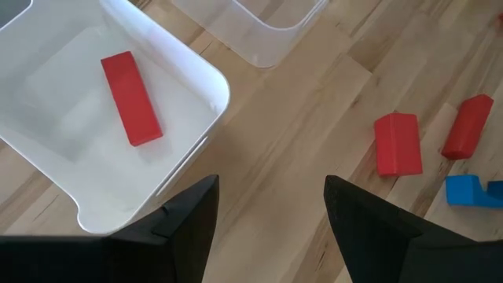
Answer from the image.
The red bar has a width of 3.0 centimetres.
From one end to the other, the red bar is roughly 9.3 centimetres.
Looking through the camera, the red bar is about 24.2 centimetres away.
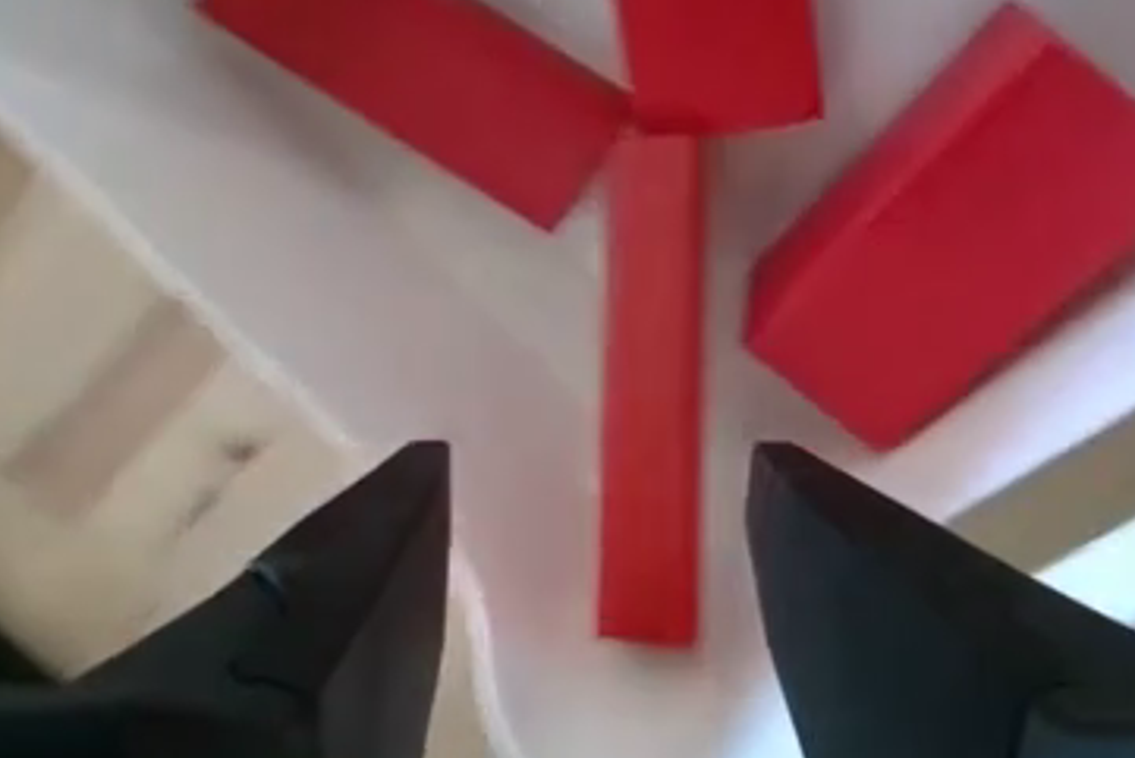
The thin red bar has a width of 1.4 centimetres.
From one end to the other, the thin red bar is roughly 7.6 centimetres.
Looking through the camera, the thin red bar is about 15.0 centimetres away.
